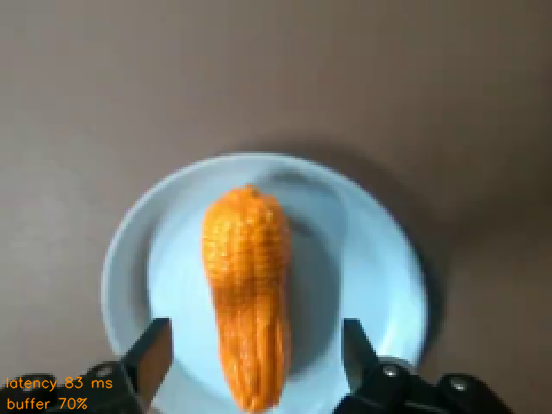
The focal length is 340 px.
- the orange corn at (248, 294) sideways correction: 0.2 inches to the left
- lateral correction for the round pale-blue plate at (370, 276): right
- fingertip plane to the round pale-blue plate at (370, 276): 1.5 inches
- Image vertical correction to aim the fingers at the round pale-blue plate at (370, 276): up
